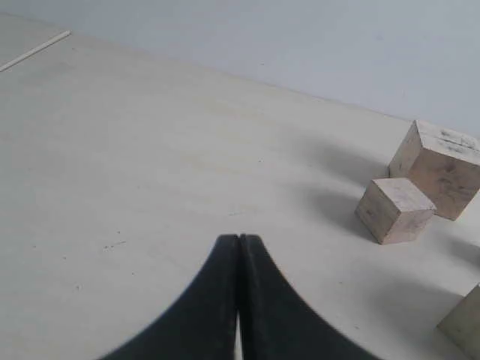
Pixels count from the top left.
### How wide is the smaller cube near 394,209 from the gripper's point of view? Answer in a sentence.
That'd be about 70 mm.

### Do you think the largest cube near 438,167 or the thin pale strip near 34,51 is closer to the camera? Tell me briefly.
The largest cube, it seems.

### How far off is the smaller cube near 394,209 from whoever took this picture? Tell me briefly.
Looks like 356 mm.

